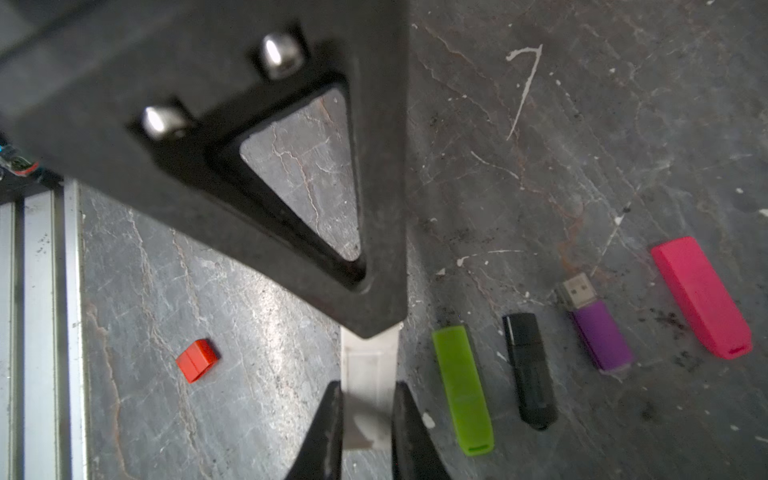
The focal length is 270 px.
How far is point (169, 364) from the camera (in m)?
0.164
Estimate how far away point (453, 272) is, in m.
0.161
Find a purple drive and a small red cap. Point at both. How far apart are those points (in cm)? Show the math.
Purple drive: pixel (593, 321), depth ~ 14.4 cm
Small red cap: pixel (198, 357), depth ~ 15.7 cm
Gap in the image plane ~ 22.0 cm
Depth gap = 15.7 - 14.4 = 1.3 cm
Straight-line distance = sqrt(gap in the image plane**2 + depth gap**2) = sqrt(22.0**2 + 1.3**2) = 22.0 cm
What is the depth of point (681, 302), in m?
0.145
